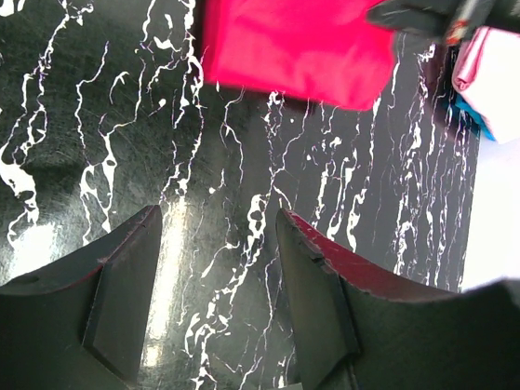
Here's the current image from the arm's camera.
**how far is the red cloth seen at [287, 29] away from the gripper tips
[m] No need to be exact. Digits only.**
0.24

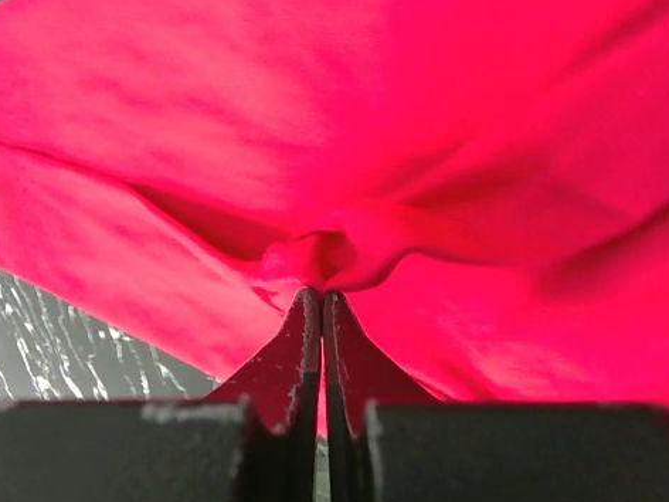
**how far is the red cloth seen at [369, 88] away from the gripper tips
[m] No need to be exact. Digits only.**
0.06

